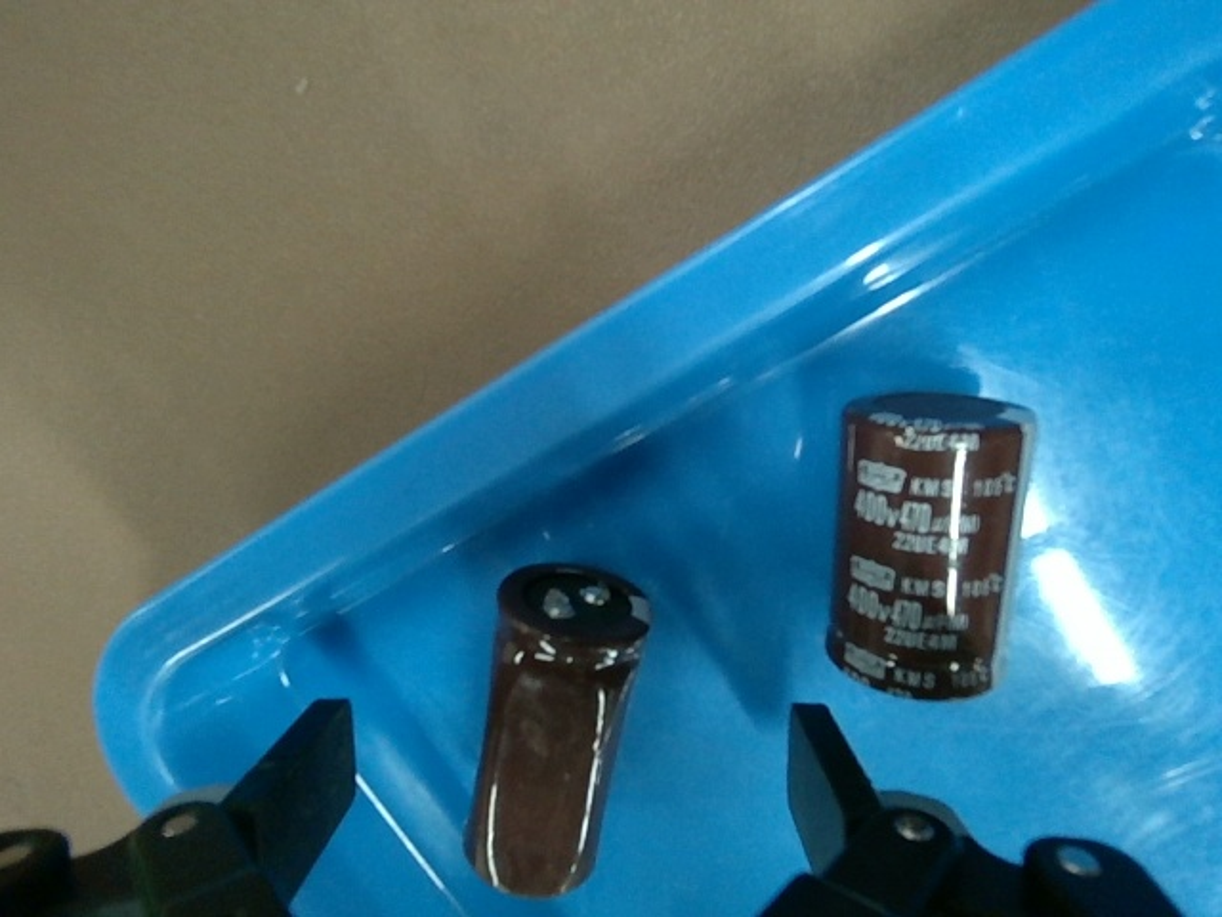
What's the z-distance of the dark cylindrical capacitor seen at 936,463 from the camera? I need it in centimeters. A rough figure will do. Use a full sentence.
The dark cylindrical capacitor seen at 936,463 lies at roughly 11 centimeters from the camera.
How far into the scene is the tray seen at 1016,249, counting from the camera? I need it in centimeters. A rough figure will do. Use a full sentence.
The distance between the lens and the tray seen at 1016,249 is 12 centimeters.
